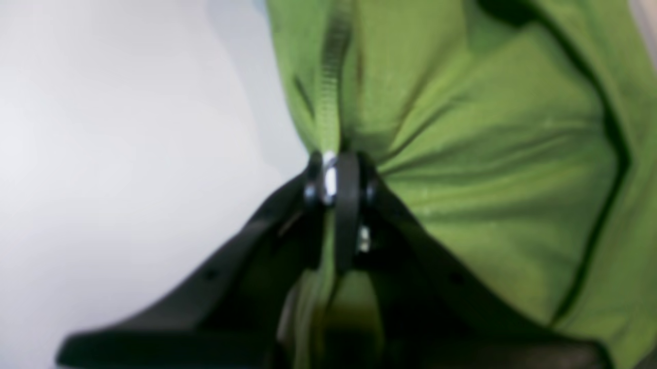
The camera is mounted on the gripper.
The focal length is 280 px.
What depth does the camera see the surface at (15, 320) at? About 8.7 centimetres.
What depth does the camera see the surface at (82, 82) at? About 10.0 centimetres.
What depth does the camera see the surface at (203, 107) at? About 11.1 centimetres.
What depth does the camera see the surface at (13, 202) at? About 9.0 centimetres.
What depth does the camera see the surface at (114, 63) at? About 10.3 centimetres.
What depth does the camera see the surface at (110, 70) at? About 10.3 centimetres.
